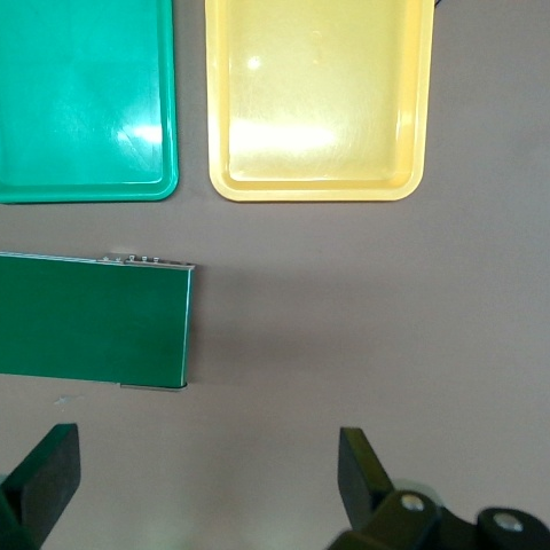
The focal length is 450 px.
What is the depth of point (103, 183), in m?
0.569
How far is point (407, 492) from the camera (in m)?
0.109
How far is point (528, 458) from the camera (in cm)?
64.9
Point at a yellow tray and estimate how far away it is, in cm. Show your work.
Position in the image: (320, 80)
Endpoints: (209, 100), (426, 100)
Size in the image = 426 - 209 = 217 px
Physical size ≈ 26.3 cm
Depth = focal length · physical size / size in the image = 450 · 26.3 / 217 = 54.5 cm
